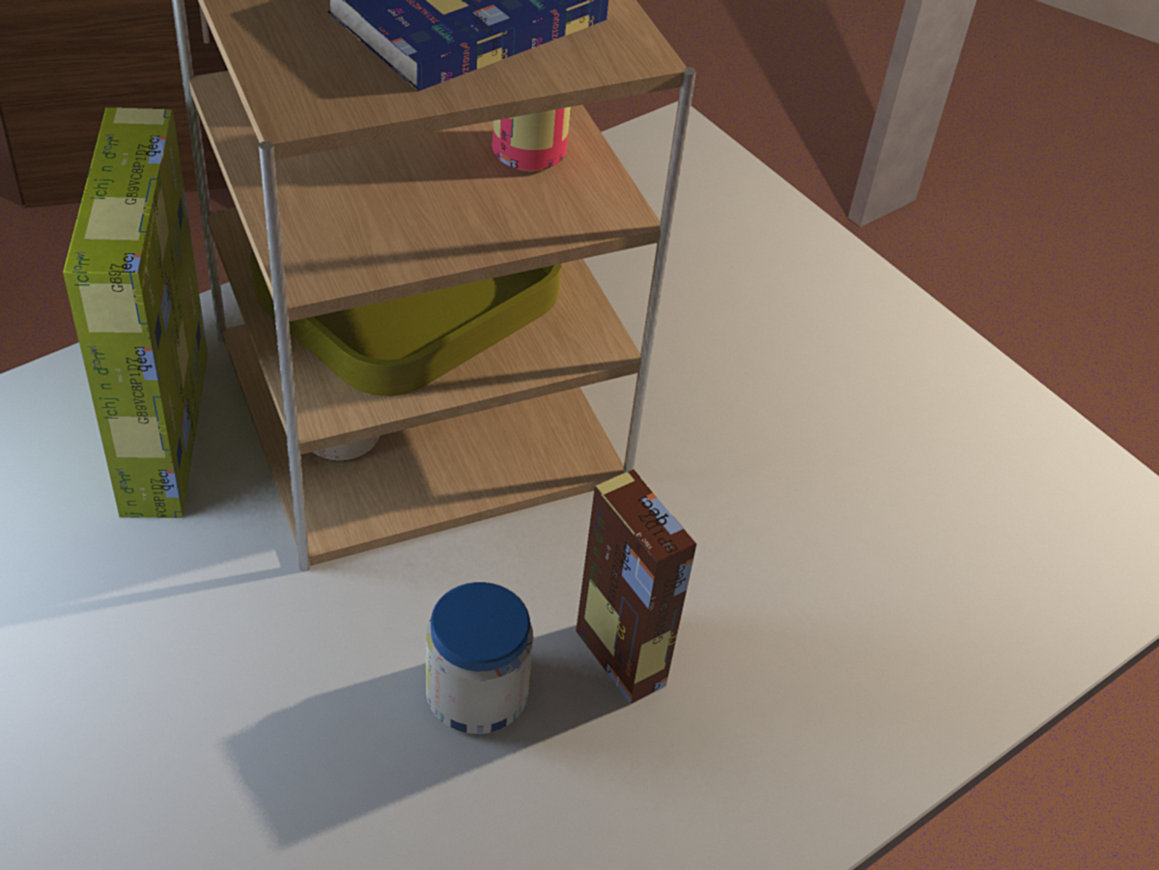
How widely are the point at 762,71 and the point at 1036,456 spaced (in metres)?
2.190

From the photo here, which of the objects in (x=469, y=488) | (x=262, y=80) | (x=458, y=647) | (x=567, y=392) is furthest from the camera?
(x=567, y=392)

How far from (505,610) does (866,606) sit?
0.361 meters

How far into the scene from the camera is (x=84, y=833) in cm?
117.8

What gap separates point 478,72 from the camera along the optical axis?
1.099 meters

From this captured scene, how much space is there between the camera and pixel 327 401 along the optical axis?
50.44 inches

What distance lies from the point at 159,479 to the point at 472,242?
1.239 ft

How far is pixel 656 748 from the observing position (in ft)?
4.162

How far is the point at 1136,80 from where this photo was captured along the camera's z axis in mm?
3635

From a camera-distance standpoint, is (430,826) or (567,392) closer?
(430,826)

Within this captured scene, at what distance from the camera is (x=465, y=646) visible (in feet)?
3.923

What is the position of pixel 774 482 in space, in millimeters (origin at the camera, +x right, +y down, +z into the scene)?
(189, 47, 1479)

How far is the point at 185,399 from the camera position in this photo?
140.3 cm

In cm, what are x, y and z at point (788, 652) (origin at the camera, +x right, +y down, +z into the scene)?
(18.5, 19.2, 134.5)

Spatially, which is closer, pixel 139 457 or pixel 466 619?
pixel 466 619

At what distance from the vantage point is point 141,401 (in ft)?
4.191

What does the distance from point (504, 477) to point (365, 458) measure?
0.437 feet
